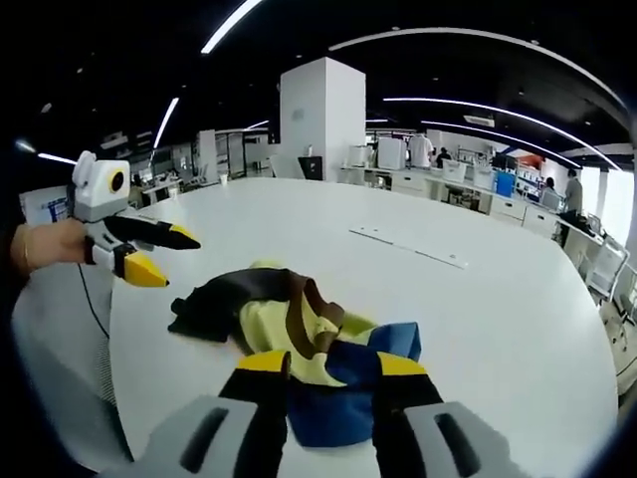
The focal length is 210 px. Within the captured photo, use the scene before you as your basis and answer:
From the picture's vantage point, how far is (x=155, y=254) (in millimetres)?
418

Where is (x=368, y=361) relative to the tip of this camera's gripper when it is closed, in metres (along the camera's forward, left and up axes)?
(0.025, -0.021, -0.031)

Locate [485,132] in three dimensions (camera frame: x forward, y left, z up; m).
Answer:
(4.186, -4.698, 3.692)

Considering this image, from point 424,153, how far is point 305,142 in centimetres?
256.2

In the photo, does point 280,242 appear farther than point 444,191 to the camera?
No

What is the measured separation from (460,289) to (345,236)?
28.5cm

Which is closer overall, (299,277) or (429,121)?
(299,277)

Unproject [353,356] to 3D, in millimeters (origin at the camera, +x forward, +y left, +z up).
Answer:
(161, -21, -84)

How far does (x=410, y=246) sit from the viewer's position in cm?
44.6

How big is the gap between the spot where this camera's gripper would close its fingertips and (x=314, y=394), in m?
0.06

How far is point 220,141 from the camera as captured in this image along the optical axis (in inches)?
200.78

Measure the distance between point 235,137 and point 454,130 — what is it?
6.88 metres

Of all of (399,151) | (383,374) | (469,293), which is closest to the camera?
(383,374)

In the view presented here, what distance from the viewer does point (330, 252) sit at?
42.4 centimetres

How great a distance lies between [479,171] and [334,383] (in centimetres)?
240.1

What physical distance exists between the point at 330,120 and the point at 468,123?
15.818 ft

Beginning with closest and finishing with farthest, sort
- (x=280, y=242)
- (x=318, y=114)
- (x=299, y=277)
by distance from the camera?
(x=299, y=277), (x=280, y=242), (x=318, y=114)

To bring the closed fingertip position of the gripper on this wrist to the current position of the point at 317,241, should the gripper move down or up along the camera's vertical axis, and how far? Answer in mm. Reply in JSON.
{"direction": "up", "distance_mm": 87}

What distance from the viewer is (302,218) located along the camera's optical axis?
616 mm

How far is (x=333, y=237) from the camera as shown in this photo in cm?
49.3

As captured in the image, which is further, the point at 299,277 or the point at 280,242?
the point at 280,242

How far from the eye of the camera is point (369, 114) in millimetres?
5113

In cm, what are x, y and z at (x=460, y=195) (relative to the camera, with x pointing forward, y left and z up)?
(363.0, -273.2, 124.6)

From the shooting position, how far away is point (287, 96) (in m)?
2.59

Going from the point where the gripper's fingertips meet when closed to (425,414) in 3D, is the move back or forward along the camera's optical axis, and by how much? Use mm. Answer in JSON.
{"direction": "back", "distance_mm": 77}

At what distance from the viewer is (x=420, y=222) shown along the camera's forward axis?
596 mm

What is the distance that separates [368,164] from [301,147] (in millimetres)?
1091
